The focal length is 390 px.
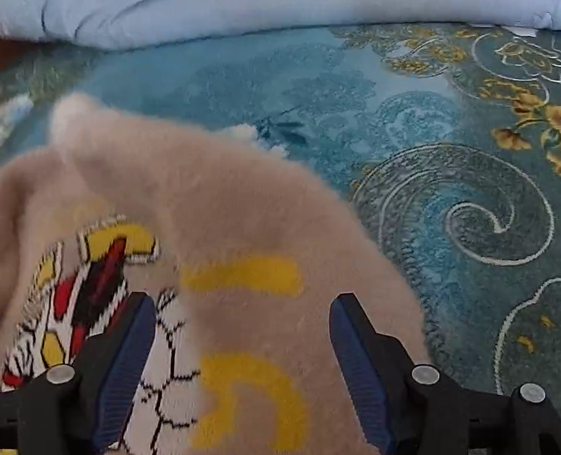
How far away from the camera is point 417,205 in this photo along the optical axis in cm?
25.2

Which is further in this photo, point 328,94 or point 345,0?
point 345,0

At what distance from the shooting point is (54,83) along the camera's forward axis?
59.5 centimetres

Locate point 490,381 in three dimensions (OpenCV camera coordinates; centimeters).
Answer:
(11.3, 8.2, 17.2)

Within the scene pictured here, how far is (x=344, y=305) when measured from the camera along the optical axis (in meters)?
0.111

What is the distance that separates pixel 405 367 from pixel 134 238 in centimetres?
23.5

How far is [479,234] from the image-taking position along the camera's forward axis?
0.225 metres

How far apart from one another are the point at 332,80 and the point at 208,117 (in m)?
0.132

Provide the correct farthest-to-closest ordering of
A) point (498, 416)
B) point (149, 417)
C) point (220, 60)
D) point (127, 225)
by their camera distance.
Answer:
point (220, 60), point (127, 225), point (149, 417), point (498, 416)

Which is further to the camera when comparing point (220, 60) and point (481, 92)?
point (220, 60)

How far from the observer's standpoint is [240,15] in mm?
470

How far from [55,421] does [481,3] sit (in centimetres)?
49.4

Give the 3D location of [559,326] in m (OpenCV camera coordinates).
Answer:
(0.162, 0.059, 0.174)

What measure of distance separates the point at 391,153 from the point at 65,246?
0.879 ft

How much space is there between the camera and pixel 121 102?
462mm

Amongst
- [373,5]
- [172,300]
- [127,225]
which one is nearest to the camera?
[172,300]

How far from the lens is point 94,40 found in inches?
23.24

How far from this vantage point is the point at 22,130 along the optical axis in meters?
0.515

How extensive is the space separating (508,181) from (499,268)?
72 millimetres

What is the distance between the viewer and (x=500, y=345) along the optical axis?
0.181m

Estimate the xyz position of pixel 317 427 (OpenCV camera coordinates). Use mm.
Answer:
(17, 82, 143)

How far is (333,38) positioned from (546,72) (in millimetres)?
246
